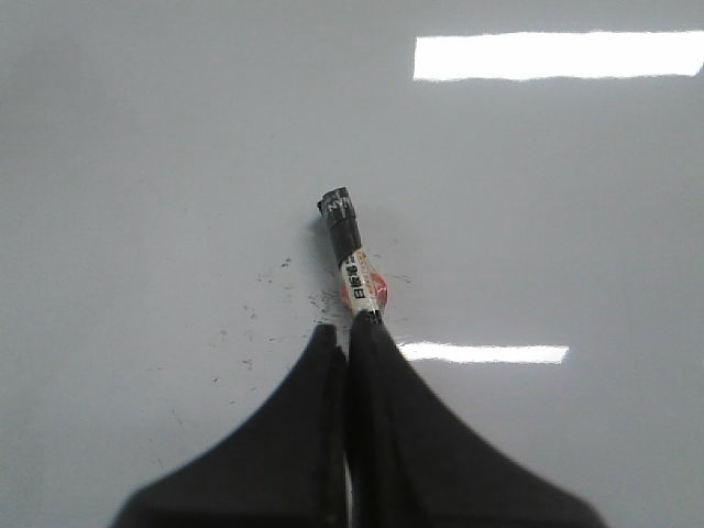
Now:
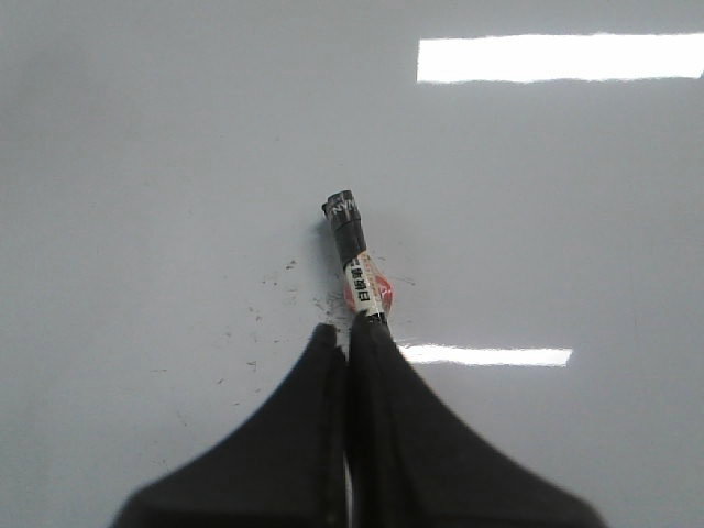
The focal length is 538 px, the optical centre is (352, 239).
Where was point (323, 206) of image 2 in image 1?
[319, 203]
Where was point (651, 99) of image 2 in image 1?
[647, 97]
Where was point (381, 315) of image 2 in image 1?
[376, 312]
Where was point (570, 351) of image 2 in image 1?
[565, 348]
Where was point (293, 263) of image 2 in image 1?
[288, 261]
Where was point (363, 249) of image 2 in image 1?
[358, 246]
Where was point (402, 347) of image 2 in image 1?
[398, 345]
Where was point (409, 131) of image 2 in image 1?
[405, 129]
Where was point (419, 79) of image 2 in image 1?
[415, 77]
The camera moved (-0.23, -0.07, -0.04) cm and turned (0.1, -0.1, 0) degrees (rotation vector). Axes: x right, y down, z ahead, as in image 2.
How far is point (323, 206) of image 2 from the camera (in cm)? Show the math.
Match in image 1: (319, 203)
Lens distortion: small
Corrected for the turn = (319, 203) rotated by (-0.1, 0.1, 0) degrees = (320, 204)
Disparity in x = 320 − 323 = -3 px, too small to triangulate
Depth by eye ≈ 34.7 cm
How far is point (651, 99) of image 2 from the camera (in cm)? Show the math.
Match in image 1: (647, 97)
Lens distortion: small
Corrected for the turn = (647, 97) rotated by (-0.1, 0.1, 0) degrees = (648, 98)
Disparity in x = 648 − 651 = -3 px, too small to triangulate
Depth by eye ≈ 38.6 cm
